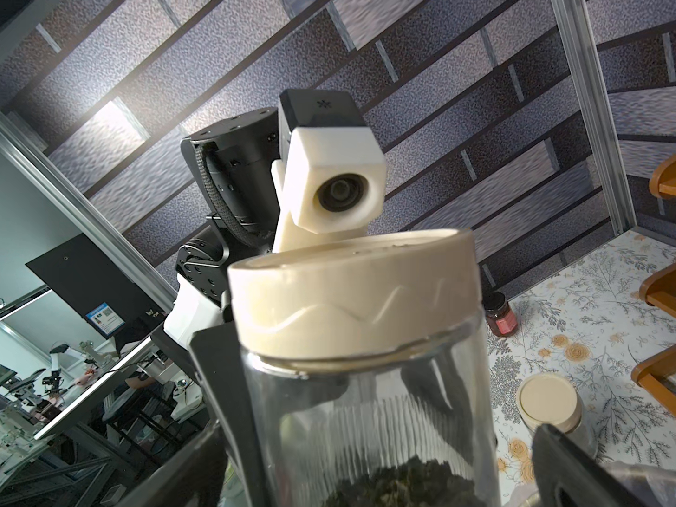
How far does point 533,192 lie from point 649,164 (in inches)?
8.38

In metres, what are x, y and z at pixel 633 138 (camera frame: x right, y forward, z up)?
(0.603, 0.573, 0.220)

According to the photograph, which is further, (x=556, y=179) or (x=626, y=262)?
(x=556, y=179)

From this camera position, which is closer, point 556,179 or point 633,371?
point 633,371

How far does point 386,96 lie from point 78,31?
549mm

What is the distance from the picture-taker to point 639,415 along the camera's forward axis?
39.4 centimetres

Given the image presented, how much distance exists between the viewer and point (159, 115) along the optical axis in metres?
0.662

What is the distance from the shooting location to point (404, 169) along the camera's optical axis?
68.0cm

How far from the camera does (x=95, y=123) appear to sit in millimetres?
670

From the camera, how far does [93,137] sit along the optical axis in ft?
2.228

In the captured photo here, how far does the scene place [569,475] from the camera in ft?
0.237

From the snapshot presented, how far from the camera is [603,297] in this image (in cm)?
56.7

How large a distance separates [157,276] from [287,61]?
0.532 m

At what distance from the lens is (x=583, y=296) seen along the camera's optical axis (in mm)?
598

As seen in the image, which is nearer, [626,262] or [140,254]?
[626,262]

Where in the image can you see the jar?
[373,419]

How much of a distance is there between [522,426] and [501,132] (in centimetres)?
54.8

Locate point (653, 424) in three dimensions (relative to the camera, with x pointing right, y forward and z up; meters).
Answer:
(0.443, 0.377, -0.225)
